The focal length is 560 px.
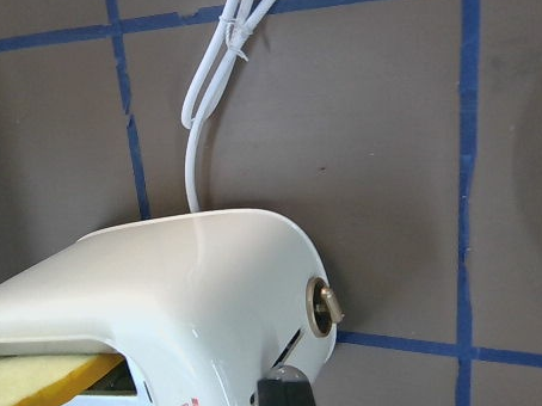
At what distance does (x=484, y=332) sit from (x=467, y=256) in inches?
2.18

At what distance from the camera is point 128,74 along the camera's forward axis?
0.419 m

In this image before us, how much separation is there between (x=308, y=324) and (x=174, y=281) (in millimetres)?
100

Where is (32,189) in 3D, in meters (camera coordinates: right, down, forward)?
(-0.214, -0.012, 0.489)

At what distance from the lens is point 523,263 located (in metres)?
0.355

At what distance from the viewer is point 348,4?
1.141ft

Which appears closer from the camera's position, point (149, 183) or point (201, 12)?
point (201, 12)

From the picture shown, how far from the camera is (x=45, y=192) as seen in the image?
484mm

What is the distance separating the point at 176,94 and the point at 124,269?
0.481ft

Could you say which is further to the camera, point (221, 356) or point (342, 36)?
point (342, 36)

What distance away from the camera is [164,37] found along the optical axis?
39.9 centimetres

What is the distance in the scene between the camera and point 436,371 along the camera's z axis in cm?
39.7

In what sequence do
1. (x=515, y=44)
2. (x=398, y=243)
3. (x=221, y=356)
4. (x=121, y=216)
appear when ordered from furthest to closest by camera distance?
(x=121, y=216) > (x=398, y=243) > (x=515, y=44) > (x=221, y=356)

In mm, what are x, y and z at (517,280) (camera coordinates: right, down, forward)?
(156, 49, 359)

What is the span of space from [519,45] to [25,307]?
0.316 metres

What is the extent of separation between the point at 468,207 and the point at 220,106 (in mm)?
181

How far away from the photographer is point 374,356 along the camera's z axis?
412 millimetres

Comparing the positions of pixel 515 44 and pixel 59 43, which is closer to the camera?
pixel 515 44

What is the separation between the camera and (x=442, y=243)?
0.370 metres

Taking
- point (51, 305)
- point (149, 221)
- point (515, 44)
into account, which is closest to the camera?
point (51, 305)

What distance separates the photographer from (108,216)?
46.6 centimetres

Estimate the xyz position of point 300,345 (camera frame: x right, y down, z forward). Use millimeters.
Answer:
(18, 87, 337)

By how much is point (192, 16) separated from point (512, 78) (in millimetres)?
210
